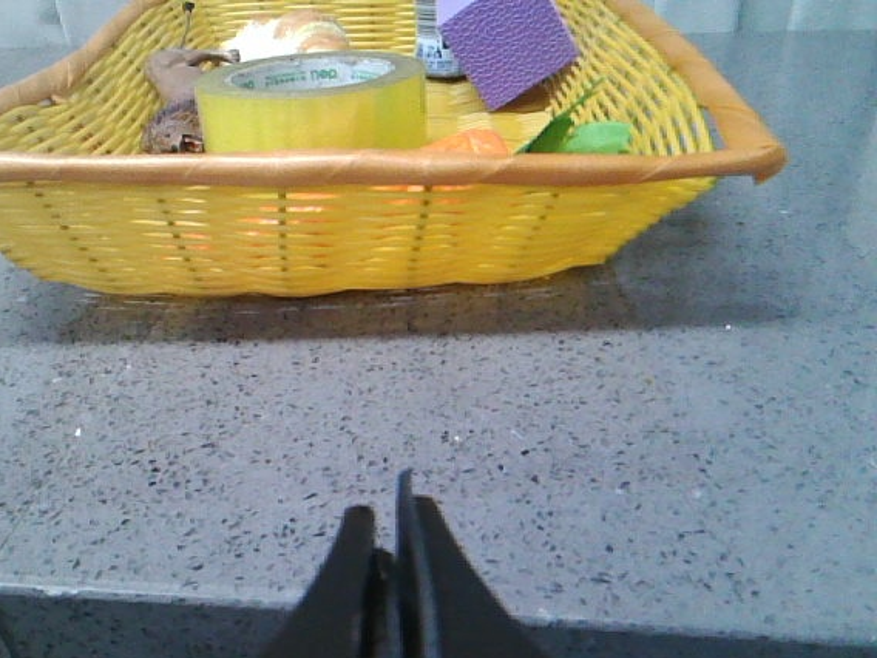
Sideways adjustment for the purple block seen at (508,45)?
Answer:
Right: 68 mm.
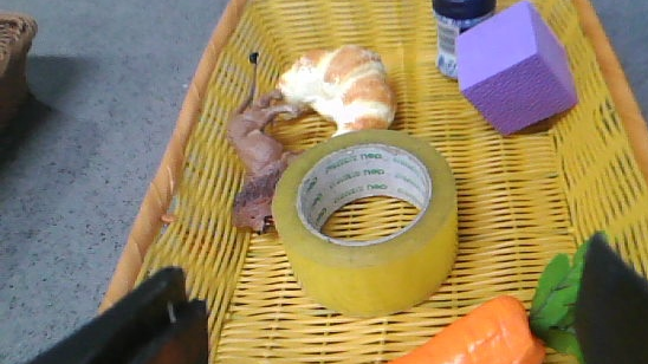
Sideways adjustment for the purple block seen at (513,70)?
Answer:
Right: 86 mm.
